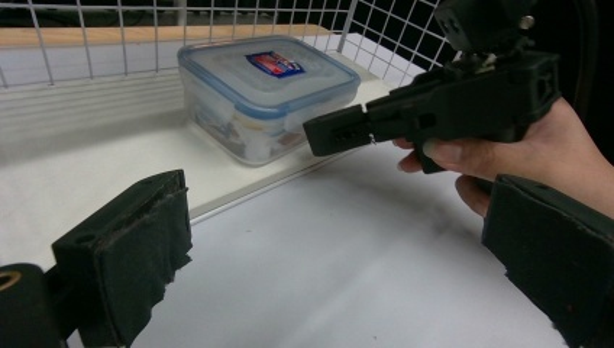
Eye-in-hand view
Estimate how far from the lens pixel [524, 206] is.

Pixel [524, 206] lies at roughly 7.8 centimeters from the camera.

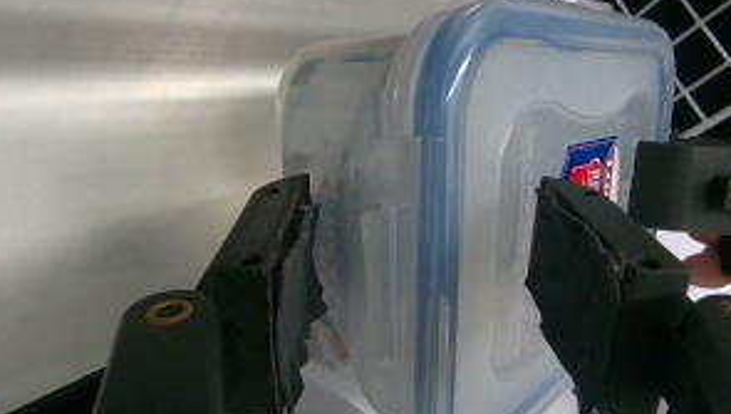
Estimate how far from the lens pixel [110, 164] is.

Pixel [110, 164] lies at roughly 13.3 centimeters from the camera.

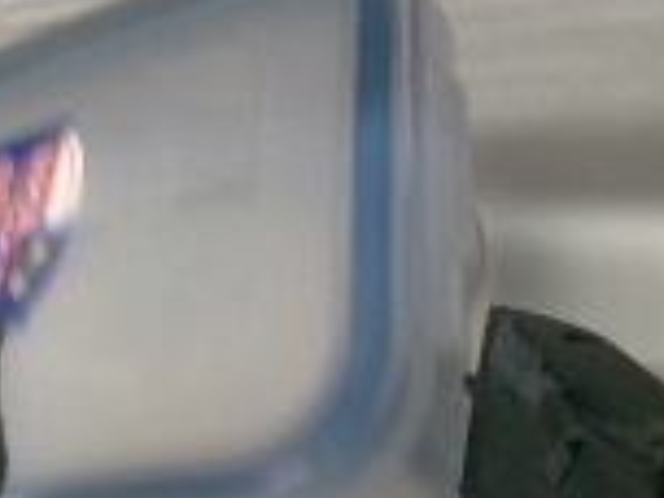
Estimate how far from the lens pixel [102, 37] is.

Pixel [102, 37] lies at roughly 15.5 centimeters from the camera.

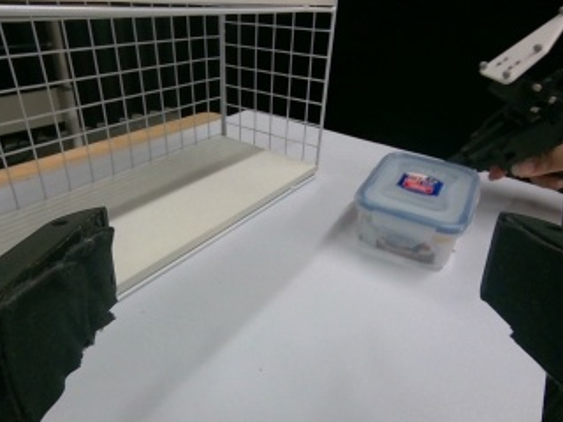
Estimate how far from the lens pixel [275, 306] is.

Pixel [275, 306] lies at roughly 28.1 centimeters from the camera.

